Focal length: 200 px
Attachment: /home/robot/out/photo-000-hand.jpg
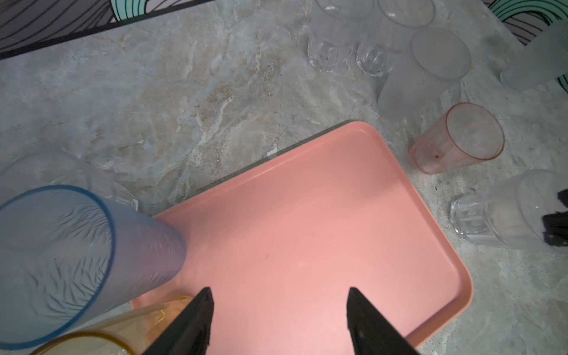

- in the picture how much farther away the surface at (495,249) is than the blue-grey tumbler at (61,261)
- Close to 5.0 in.
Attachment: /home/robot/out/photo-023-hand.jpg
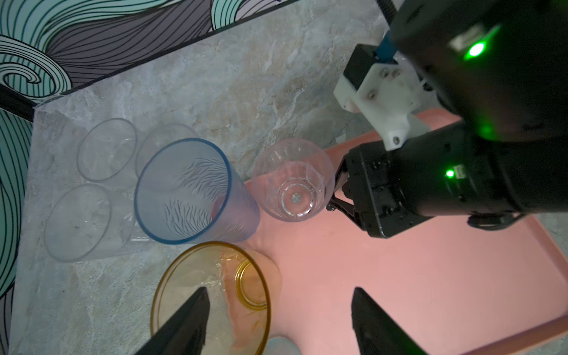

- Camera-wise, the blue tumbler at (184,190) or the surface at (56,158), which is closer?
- I'd say the blue tumbler at (184,190).
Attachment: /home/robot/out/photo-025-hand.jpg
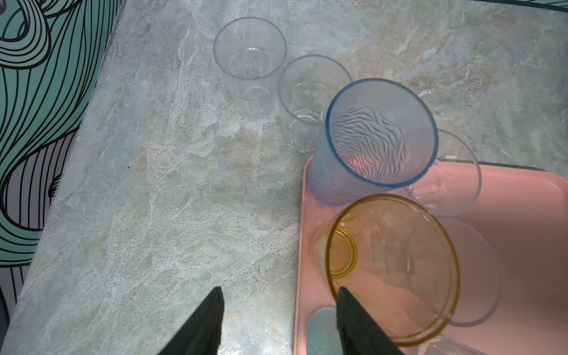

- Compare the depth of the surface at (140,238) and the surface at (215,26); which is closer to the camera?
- The surface at (140,238).
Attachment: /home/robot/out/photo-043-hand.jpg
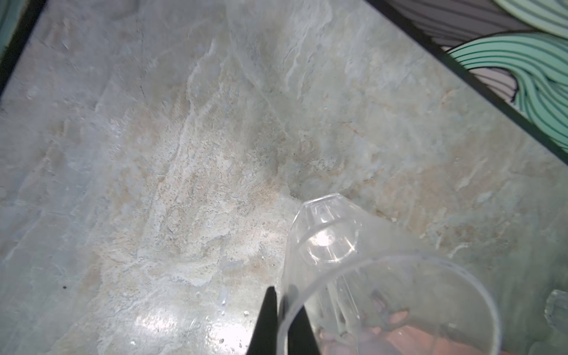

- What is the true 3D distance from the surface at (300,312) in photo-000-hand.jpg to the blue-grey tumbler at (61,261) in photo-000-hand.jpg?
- The distance is about 9.1 in.
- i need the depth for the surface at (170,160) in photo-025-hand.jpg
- Roughly 11.1 in.
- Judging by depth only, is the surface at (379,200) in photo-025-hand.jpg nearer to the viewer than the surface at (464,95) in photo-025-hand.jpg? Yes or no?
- Yes.
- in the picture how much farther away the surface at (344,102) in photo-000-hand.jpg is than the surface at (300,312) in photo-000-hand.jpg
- 3.5 in.
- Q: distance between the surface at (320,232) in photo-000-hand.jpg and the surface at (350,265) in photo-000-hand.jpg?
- Estimated: 2.1 in.
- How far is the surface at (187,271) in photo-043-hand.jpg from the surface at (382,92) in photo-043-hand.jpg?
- roughly 11.3 in
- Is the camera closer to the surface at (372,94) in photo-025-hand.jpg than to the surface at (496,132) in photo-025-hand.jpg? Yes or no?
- Yes.
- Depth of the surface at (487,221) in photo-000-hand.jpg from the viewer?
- I'd estimate 9.5 in.
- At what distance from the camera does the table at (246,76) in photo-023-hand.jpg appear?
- About 14.5 in from the camera.
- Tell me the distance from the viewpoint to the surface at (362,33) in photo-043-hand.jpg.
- I'd estimate 9.3 in.
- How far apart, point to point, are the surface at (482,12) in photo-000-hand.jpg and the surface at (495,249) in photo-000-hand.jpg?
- Around 18.0 in, point to point.
